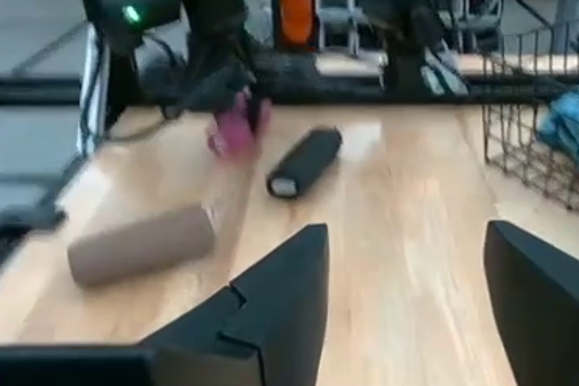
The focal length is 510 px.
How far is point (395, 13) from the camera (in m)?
0.584
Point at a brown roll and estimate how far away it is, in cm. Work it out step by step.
Position in the image: (141, 247)
Endpoints: (135, 222), (149, 270)
Apparent span = √((149 − 135)² + (270 − 222)²) = 50 px
Physical span ≈ 3.9 cm
Distance from the camera = focal length × physical span / apparent span = 510 × 3.9 / 50 = 39.8 cm
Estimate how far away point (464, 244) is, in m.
0.434
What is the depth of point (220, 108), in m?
0.462
